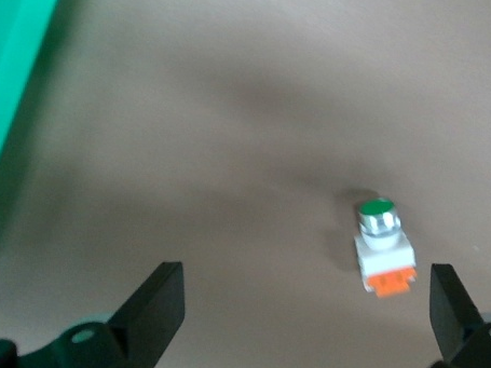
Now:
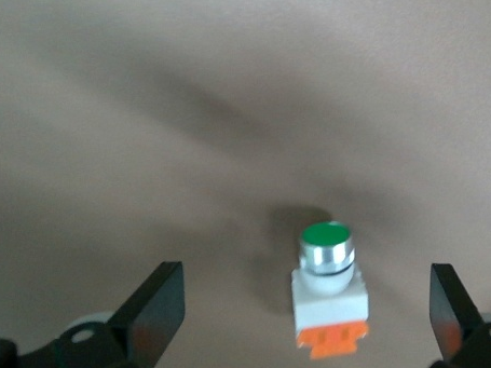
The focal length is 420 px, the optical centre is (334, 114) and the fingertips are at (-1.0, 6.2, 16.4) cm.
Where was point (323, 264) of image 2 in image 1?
[378, 228]
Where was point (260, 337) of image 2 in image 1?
[337, 289]
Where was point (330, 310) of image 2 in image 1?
[386, 260]
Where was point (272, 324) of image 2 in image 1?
[344, 278]
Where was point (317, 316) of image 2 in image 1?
[378, 266]
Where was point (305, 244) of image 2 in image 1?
[363, 215]
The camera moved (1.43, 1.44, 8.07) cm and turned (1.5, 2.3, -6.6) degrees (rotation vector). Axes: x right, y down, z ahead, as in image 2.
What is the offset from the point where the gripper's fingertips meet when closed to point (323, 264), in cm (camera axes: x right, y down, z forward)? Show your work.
Match in image 1: (378, 228)
Lens distortion: small
With the camera's turn undone = (378, 228) rotated by (-1.5, -2.3, 6.6) degrees = (347, 243)
Parallax in x = 347 - 323 = 24 px
Pixels from centre = 347 - 334 = 13 px
Depth = (focal length * move right - pixels from centre * move ahead) / parallax = (420 * 1.43 - 13 * 8.07) / 24 = (600.6 - 104.91) / 24 = 495.69 / 24 = 20.7 cm
Right of the camera = (x - centre x) * depth / focal length = (323 - 334) * 20.7 / 420 = -0.5 cm
Down from the camera = (y - centre y) * depth / focal length = (264 - 114) * 20.7 / 420 = 7.4 cm
From the fingertips = (right, down, depth) - fingertips = (-0.5, 7.4, 20.7) - (-1.0, 6.2, 16.4) = (0.5, 1.2, 4.3) cm
Would closing now pinch that exact spot? no
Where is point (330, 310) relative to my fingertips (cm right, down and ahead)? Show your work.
Match in image 1: (386, 260)
Lens distortion: small
With the camera's turn undone = (386, 260) rotated by (-1.5, -2.3, 6.6) degrees = (352, 276)
Parallax in y = 276 - 310 = -34 px
Pixels from centre = 276 - 114 = 162 px
Depth = (focal length * move down - pixels from centre * move ahead) / parallax = (420 * 1.44 - 162 * 8.07) / (-34) = (604.8 - 1307.34) / (-34) = -702.54 / (-34) = 20.7 cm
Right of the camera = (x - centre x) * depth / focal length = (330 - 334) * 20.7 / 420 = -0.2 cm
Down from the camera = (y - centre y) * depth / focal length = (310 - 114) * 20.7 / 420 = 9.7 cm
From the fingertips = (right, down, depth) - fingertips = (-0.2, 9.7, 20.7) - (-1.0, 6.2, 16.4) = (0.8, 3.5, 4.3) cm
Would closing now pinch that exact spot? no
